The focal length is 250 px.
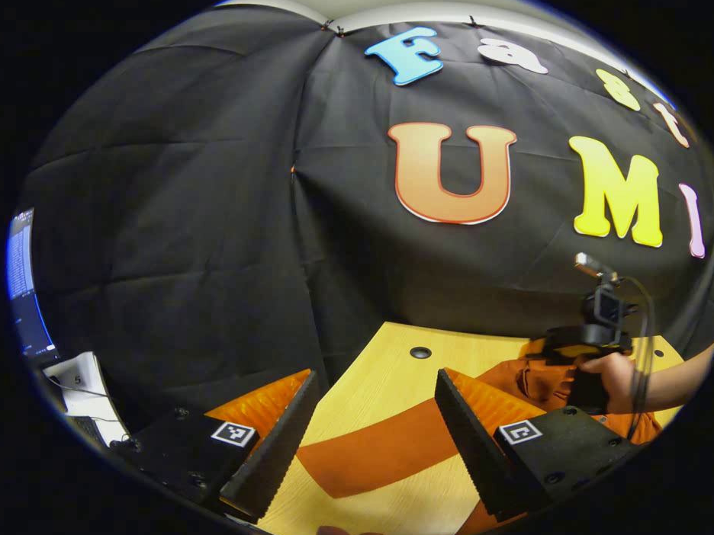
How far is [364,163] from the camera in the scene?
606mm

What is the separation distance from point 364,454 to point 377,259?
53.5 centimetres

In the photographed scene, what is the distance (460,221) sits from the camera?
549 mm

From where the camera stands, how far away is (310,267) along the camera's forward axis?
0.72 meters

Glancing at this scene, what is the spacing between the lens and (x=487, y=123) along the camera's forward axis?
46.7cm

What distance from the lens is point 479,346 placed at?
0.56 metres

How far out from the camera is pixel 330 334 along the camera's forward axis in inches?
30.46

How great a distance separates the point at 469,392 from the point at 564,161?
67.5cm

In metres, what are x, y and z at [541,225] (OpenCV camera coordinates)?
(0.446, -0.123, 0.465)

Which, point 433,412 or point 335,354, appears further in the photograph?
point 335,354

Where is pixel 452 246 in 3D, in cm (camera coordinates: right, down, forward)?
(23.6, -6.0, 56.9)

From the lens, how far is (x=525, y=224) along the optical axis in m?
0.48

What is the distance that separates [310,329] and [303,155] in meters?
0.60

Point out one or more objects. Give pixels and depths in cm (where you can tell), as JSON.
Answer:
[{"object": "tabletop", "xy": [420, 352], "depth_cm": 56.3}, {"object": "lit screen", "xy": [24, 285]}]

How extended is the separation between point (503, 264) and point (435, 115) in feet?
1.62

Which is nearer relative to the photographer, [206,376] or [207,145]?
[207,145]

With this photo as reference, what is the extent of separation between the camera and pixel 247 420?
8.0 centimetres

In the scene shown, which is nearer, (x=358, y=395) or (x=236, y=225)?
(x=358, y=395)
